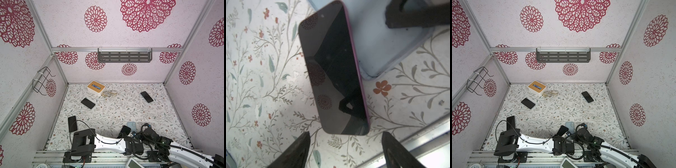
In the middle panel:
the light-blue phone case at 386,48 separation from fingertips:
9.7cm.
